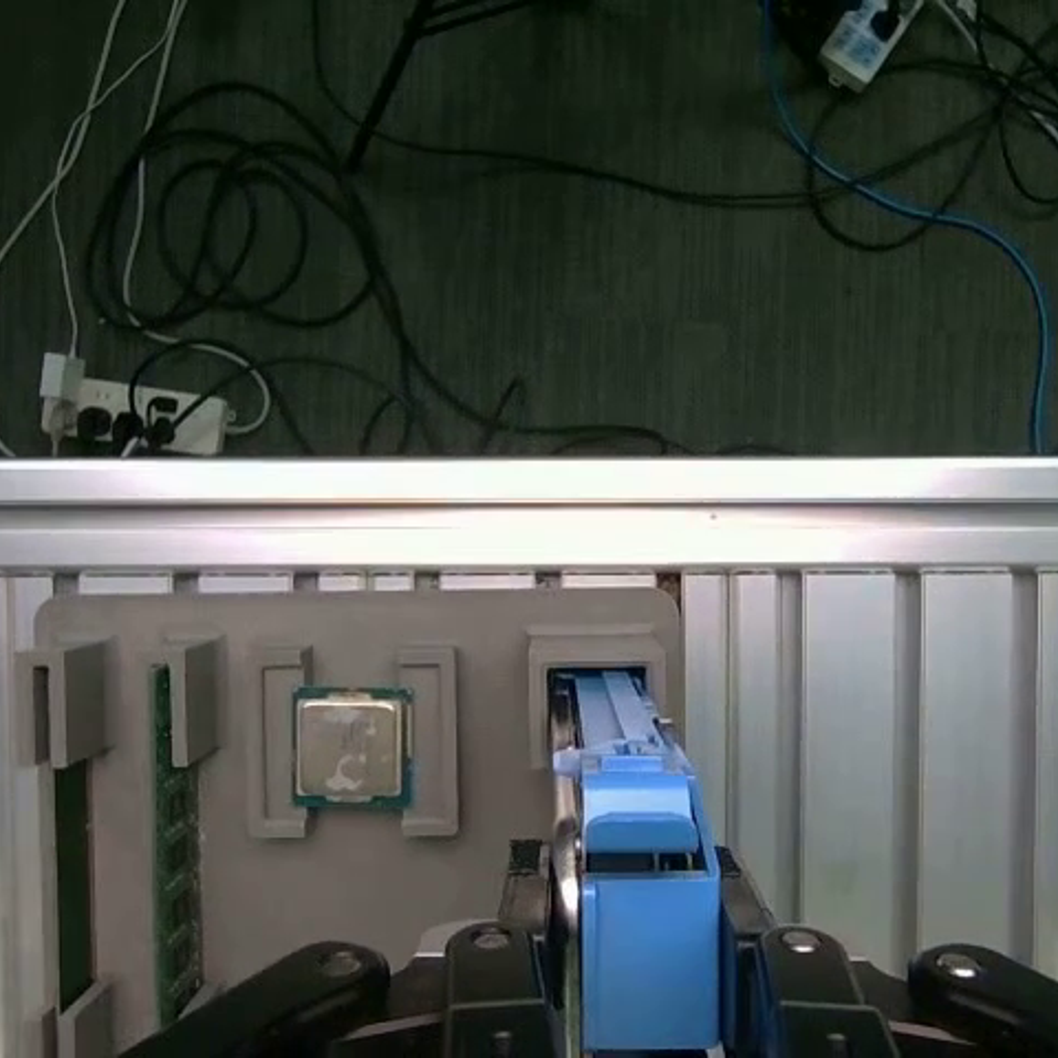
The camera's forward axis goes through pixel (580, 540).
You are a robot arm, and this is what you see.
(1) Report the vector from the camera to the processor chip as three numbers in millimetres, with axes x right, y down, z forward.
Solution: -70, 59, 268
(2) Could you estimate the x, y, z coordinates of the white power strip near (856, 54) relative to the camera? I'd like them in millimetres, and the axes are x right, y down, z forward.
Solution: 353, -621, 1101
